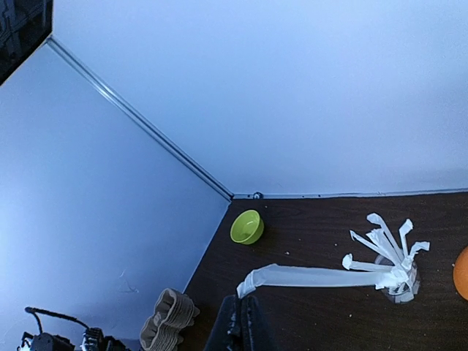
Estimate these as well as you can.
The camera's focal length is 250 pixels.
how wide would u say the green bowl at (246, 228) is
Answer in a sentence.

The breadth of the green bowl at (246, 228) is about 11.2 centimetres.

Depth of the green bowl at (246, 228) from the viewer? Answer in a sentence.

From the lens, the green bowl at (246, 228) is about 77.9 centimetres away.

